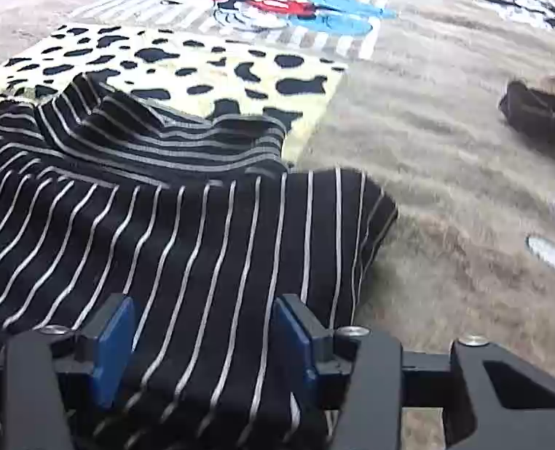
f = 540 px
does pixel (215, 66) sit further than 19 centimetres away from the lens
True or false?
true

Out of pixel (220, 314) and pixel (178, 229), which is closer in?
pixel (220, 314)

Is pixel (379, 414) at a shallower depth than pixel (130, 288)? True or false?
true

